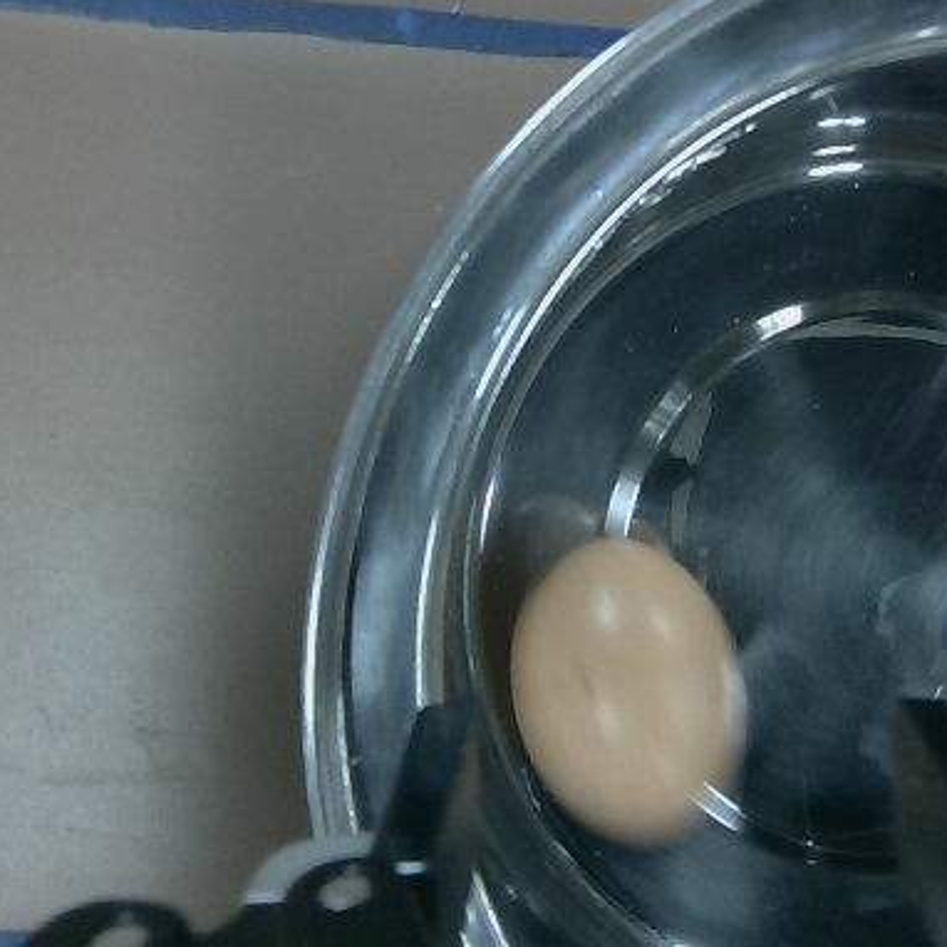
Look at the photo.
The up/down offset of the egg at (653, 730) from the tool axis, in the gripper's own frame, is 3.1cm down.
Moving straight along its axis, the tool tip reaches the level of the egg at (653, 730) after 8.2cm.
